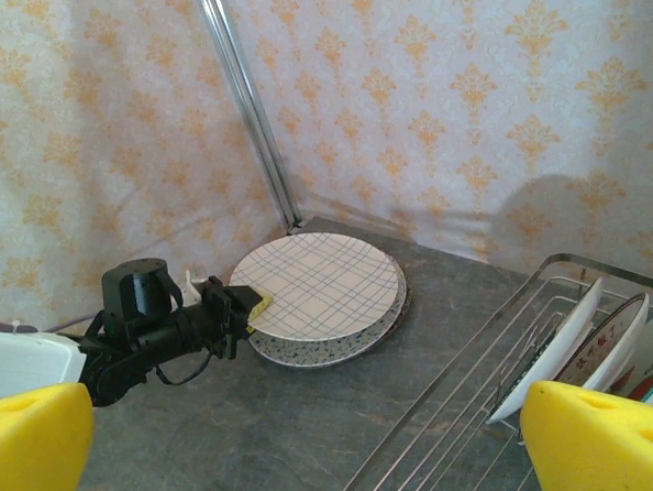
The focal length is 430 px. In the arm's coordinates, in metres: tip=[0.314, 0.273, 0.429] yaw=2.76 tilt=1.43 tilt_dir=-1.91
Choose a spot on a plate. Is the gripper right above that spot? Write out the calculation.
Plate: at (551, 357)
Going straight down, the gripper lands: below the picture
Gap right in the picture ≈ 0.142 m
Gap up in the picture ≈ 0.179 m
Picture right, in the arm's axes = (cos(yaw), sin(yaw)) = (cos(2.76), sin(2.76)) = (-0.928, 0.372)
Picture up, in the arm's axes = (-sin(yaw), cos(yaw)) = (-0.372, -0.928)
Move = gap right × picture right + gap up × picture up = 0.142 × (-0.928, 0.372) + 0.179 × (-0.372, -0.928) = (-0.198, -0.113) m
Goal = tip + move = (0.314, 0.273) + (-0.198, -0.113) = (0.116, 0.160) m
Distance to move = √((-0.198)² + (-0.113)²) = 0.228 m
Lined up (within 0.02 m)? 0.228 ≥ 0.02, so no
